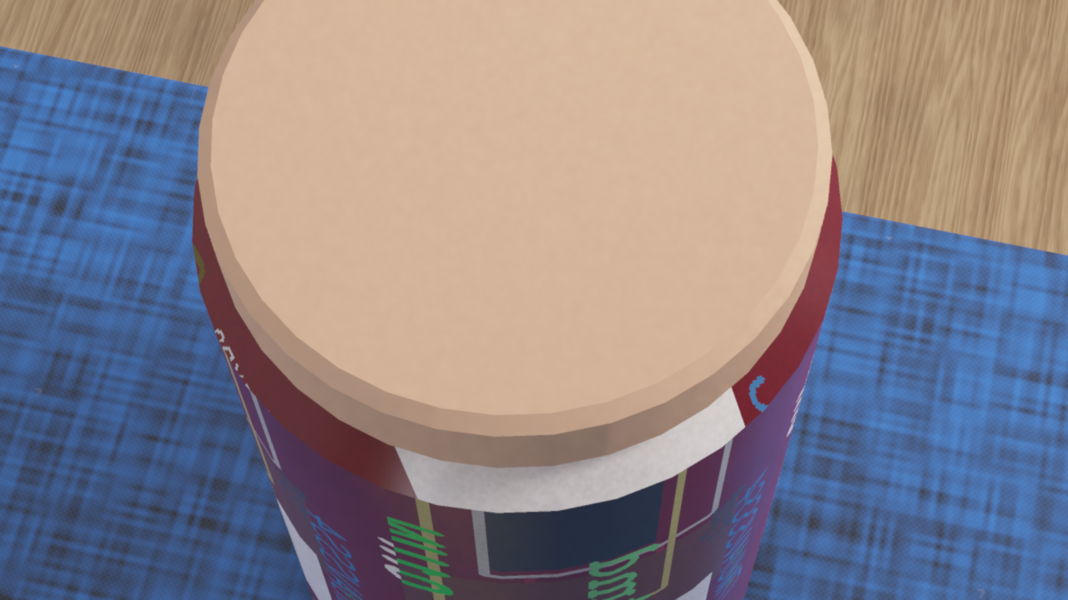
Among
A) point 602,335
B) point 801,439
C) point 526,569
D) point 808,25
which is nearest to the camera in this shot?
point 602,335

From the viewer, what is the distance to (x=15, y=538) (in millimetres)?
405

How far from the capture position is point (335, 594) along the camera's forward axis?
345mm

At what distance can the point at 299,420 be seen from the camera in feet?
0.888

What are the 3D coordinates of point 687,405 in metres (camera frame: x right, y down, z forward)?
(0.019, 0.013, 0.260)

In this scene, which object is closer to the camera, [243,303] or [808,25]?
[243,303]

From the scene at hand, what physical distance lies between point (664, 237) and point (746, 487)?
5.5 cm

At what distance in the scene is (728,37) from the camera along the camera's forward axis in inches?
10.74

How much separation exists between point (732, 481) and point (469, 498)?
0.043 m

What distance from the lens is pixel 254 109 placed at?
269mm

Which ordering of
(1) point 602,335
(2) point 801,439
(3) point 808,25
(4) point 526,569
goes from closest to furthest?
1. (1) point 602,335
2. (4) point 526,569
3. (2) point 801,439
4. (3) point 808,25

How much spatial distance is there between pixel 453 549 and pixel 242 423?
0.139 metres

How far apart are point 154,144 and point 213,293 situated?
0.556ft

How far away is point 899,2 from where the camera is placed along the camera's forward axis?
1.396m

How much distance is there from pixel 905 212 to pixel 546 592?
41.81 inches

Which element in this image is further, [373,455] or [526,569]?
[526,569]

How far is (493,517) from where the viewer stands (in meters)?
0.269

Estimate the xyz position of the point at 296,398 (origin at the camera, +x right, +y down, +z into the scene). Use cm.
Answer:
(-3.1, 1.3, 27.0)

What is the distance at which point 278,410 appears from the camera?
0.893 ft

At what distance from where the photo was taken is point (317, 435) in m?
0.270

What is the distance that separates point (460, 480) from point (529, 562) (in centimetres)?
2.6

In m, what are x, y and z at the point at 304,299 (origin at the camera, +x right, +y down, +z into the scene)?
(-0.028, 0.000, 0.258)

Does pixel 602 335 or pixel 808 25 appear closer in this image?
pixel 602 335
